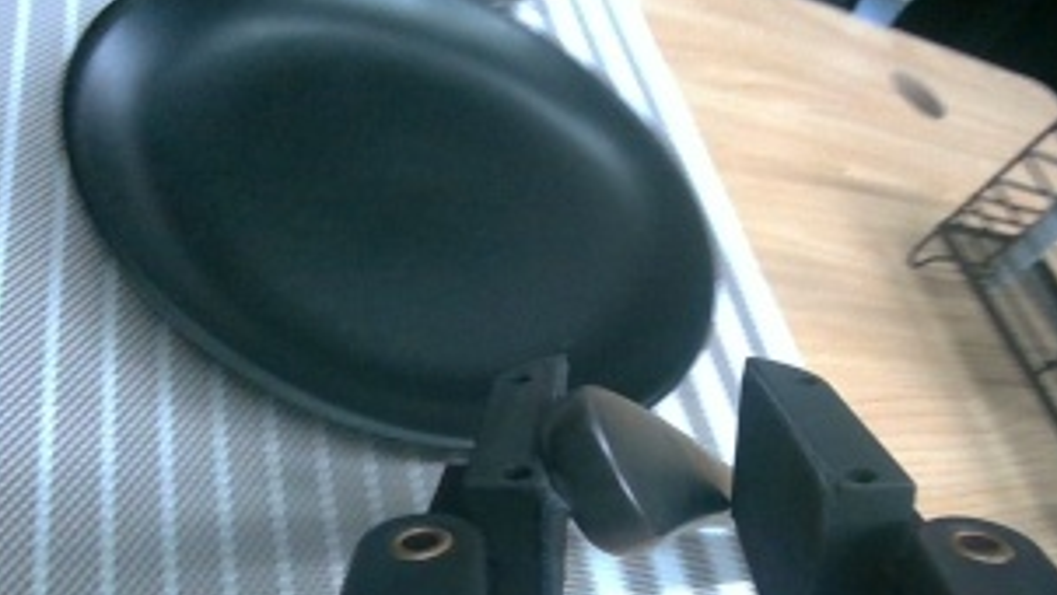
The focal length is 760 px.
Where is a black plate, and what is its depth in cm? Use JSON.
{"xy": [390, 208], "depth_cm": 26.0}
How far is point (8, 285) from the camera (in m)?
0.199
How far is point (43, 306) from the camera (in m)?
0.200
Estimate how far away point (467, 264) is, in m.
0.261
